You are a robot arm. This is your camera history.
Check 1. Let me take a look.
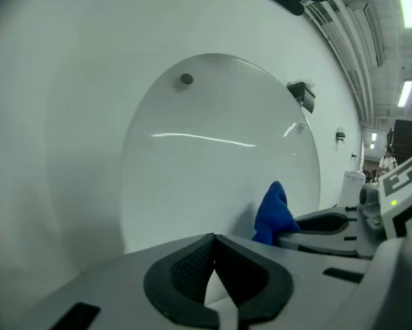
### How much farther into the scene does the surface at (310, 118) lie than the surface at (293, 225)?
59.3 centimetres

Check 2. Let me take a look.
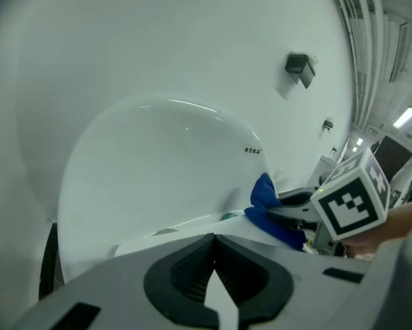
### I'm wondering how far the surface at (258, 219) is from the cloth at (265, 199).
3.9 centimetres

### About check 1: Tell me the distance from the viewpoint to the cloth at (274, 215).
12.4 centimetres

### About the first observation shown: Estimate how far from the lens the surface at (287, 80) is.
57.4 centimetres

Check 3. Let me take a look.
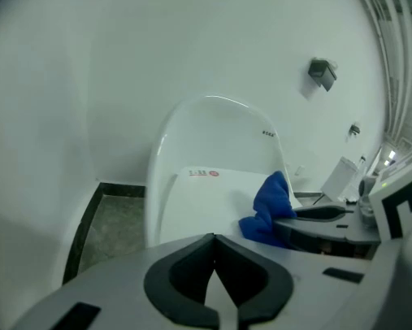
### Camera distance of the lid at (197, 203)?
19.5 centimetres

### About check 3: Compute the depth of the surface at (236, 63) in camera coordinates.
45.5 centimetres

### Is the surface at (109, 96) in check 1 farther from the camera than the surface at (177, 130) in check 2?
Yes

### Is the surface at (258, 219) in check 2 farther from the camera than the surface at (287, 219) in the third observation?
Yes

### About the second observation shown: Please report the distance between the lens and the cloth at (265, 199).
21.1 centimetres

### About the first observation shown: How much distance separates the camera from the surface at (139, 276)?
4.2 centimetres

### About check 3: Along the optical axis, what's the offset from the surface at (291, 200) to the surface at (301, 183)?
83.4 centimetres

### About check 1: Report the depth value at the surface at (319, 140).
80.5 centimetres

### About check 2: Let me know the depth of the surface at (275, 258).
5.5 centimetres

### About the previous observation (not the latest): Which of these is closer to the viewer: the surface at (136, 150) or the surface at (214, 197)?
The surface at (136, 150)

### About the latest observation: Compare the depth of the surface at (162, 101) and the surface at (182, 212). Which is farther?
The surface at (162, 101)

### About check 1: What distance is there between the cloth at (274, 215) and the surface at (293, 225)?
2.8 centimetres

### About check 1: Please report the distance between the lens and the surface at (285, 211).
12.8 centimetres

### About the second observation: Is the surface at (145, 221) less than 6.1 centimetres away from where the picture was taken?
No

